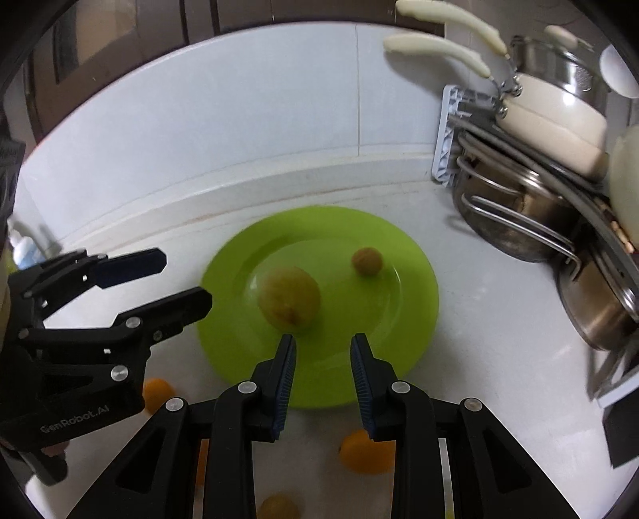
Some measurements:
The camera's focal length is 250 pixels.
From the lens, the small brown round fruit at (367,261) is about 22 cm away.
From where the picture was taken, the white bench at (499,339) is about 18 cm away.
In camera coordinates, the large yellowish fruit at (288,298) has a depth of 18 cm.
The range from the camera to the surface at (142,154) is 24 cm.
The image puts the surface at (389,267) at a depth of 23 cm.
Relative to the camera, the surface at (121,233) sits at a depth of 30 cm.
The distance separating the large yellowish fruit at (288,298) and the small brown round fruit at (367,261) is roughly 8 cm.
